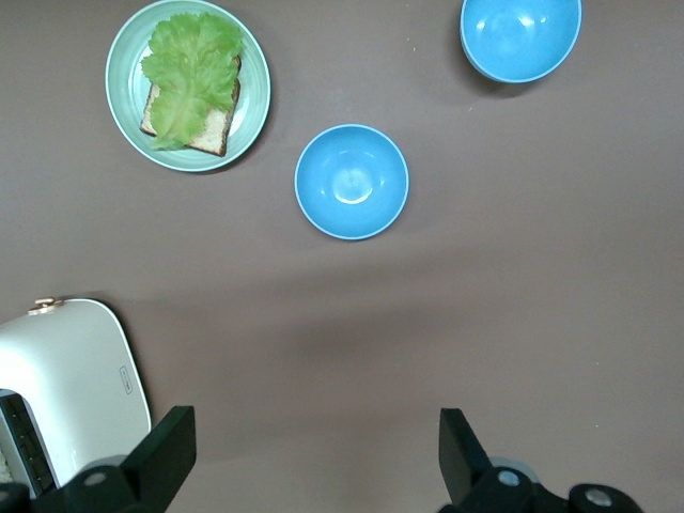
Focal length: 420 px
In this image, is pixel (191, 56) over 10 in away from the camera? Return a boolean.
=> true
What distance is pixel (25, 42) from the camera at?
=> 20.2 in
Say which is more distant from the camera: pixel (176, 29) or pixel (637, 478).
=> pixel (637, 478)
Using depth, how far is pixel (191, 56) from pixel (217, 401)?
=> 18.1 in
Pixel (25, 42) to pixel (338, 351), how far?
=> 22.1 in
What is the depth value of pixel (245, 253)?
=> 22.0 in
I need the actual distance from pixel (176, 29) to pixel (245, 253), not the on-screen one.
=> 11.2 in
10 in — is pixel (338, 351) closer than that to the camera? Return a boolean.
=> false
